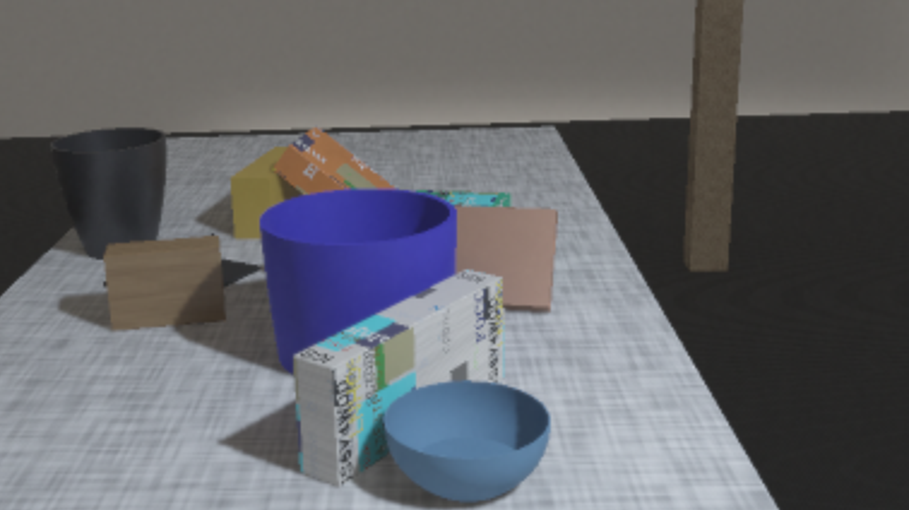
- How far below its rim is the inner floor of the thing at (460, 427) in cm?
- 3cm.
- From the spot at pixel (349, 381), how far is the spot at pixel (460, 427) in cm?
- 8cm.
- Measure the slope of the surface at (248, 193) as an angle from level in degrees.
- 90°.
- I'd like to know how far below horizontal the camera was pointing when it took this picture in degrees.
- 19°.
